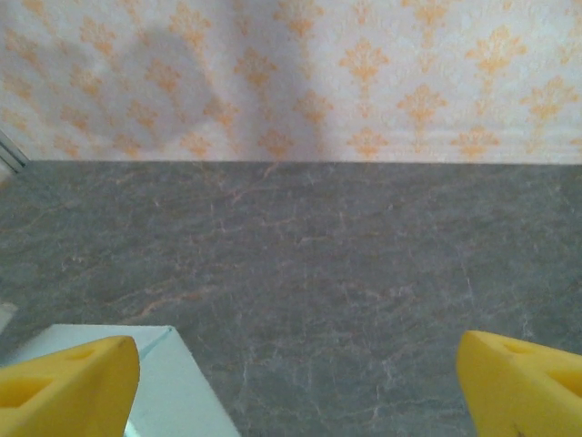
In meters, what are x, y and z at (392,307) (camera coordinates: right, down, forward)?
(0.108, 0.101, 0.392)

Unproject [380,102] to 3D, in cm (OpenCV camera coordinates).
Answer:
(11.3, -14.9, 46.7)

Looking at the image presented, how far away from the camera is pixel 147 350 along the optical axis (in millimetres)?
169

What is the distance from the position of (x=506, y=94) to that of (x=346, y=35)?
0.204 meters

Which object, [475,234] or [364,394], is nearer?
[364,394]

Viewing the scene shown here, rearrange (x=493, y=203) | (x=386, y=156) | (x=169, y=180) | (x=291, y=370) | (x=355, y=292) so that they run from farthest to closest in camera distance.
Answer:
(x=169, y=180), (x=386, y=156), (x=493, y=203), (x=355, y=292), (x=291, y=370)

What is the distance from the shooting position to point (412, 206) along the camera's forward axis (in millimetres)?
475

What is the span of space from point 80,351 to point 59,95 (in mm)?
646

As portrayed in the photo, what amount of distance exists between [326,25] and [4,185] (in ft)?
2.362

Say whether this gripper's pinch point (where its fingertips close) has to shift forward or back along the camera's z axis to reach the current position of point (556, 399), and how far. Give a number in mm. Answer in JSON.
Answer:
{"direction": "back", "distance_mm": 32}

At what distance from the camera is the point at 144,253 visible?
51.3 cm

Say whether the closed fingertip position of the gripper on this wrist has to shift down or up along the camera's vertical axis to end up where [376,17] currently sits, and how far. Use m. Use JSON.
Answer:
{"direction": "up", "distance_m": 0.253}

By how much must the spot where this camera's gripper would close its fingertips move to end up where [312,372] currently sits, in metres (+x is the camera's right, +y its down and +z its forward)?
(0.018, 0.126, 0.271)

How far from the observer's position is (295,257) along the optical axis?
1.505 feet

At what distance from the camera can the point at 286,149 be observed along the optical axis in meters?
0.565

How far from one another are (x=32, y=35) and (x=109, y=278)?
364mm

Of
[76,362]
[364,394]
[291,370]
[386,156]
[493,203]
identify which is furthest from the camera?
[386,156]

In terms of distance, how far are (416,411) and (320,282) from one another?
165mm

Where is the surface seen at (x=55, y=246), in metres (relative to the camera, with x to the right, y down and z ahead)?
(-0.380, 0.049, 0.558)

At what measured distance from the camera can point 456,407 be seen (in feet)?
1.052

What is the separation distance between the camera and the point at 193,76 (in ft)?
1.636

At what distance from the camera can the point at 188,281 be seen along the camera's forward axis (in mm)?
466

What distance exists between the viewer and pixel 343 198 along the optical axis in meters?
0.507

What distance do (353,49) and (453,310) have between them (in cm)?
31.8

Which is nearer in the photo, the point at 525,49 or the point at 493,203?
the point at 525,49

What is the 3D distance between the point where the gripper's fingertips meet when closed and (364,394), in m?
0.292

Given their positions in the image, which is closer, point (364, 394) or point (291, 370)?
point (364, 394)
